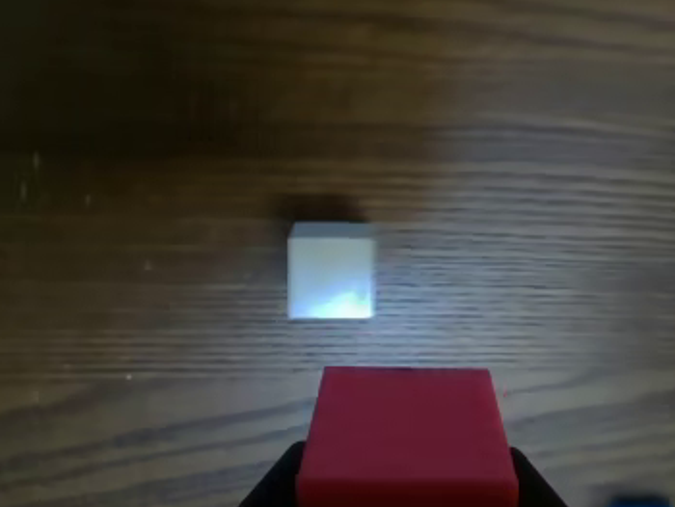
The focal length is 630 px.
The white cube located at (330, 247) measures 27mm across.
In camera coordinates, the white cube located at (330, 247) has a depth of 202mm.
